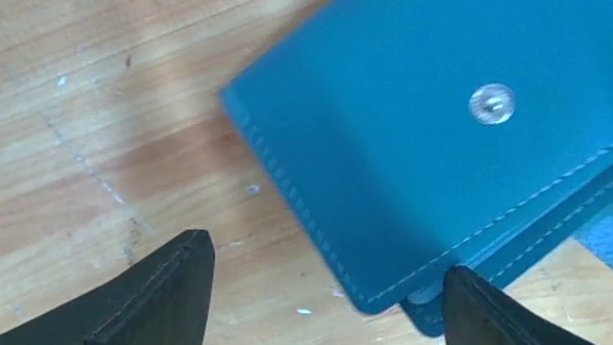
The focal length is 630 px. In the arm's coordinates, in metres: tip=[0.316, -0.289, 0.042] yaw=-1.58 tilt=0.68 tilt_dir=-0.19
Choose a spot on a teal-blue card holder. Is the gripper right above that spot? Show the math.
Teal-blue card holder: at (519, 62)
Spot straight below the gripper: (304, 241)
Gap right in the image ≈ 0.043 m
Gap up in the image ≈ 0.051 m
Image right, in the arm's axes = (cos(yaw), sin(yaw)) = (cos(-1.58), sin(-1.58)) = (-0.009, -1.000)
Image up, in the arm's axes = (-sin(yaw), cos(yaw)) = (1.000, -0.009)
Move = gap right * image right + gap up * image up = 0.043 * (-0.009, -1.000) + 0.051 * (1.000, -0.009) = (0.051, -0.043) m
New position = tip + move = (0.316, -0.289) + (0.051, -0.043) = (0.367, -0.332) m
Distance to move = sqrt(0.051^2 + (-0.043)^2) = 0.067 m
Lined up (within 0.02 m)? 0.067 >= 0.02, so no
